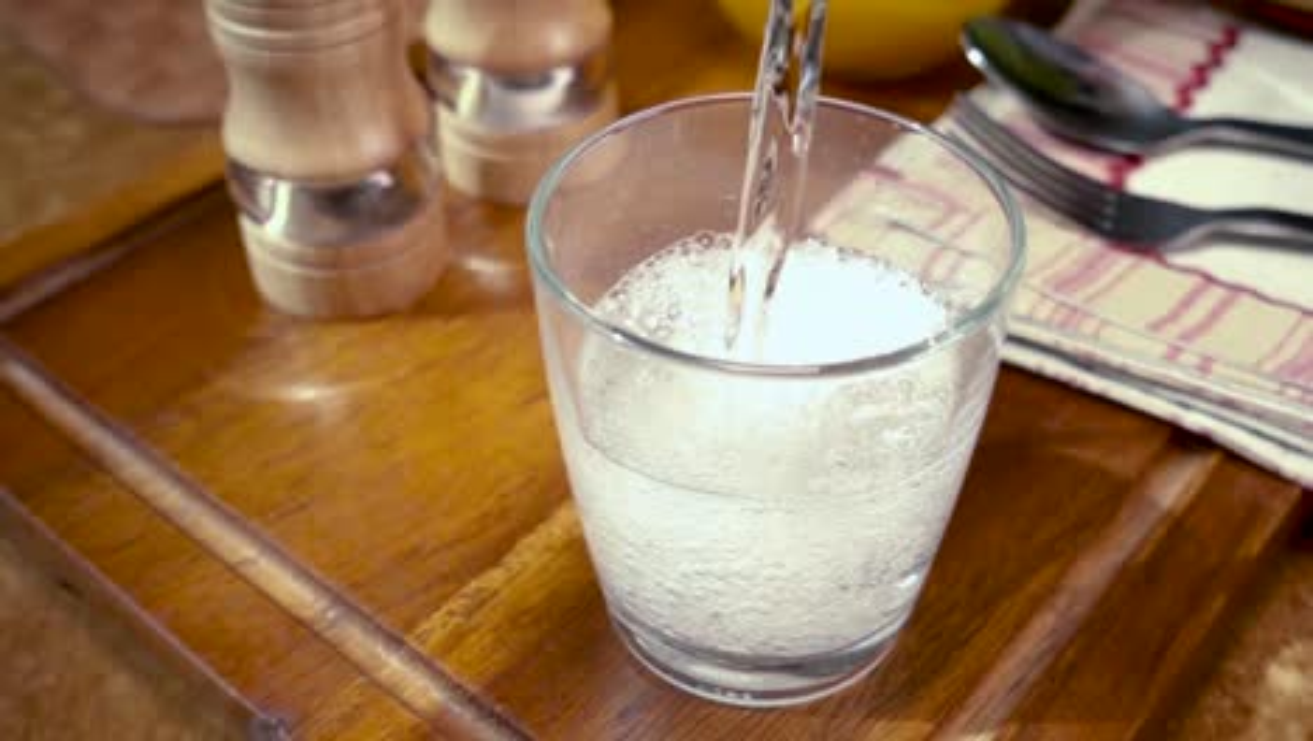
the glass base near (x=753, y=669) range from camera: 45.9 centimetres
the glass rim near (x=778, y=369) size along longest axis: 8.6 centimetres
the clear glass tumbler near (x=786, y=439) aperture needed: 7.9 centimetres
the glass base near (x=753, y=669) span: 4.8 centimetres
